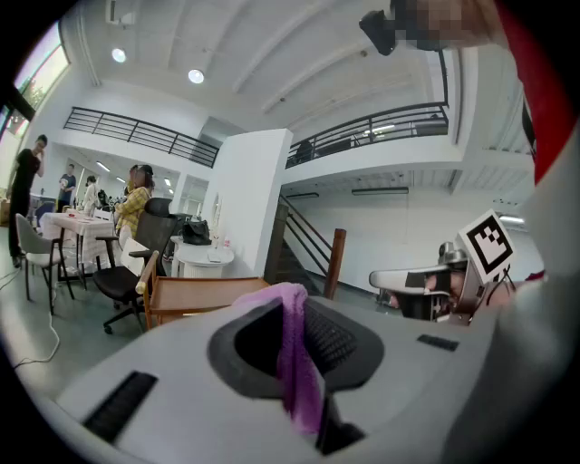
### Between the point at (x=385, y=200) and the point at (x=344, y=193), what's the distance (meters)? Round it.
1.1 m

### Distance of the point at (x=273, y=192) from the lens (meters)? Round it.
1.1 m

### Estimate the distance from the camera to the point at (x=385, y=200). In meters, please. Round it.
2.7 m

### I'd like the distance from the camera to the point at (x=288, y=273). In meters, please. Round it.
2.1 m

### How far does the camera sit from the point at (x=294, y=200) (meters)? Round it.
4.6 m

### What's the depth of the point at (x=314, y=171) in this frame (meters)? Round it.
2.7 m

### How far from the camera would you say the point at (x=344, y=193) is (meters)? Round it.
3.4 m

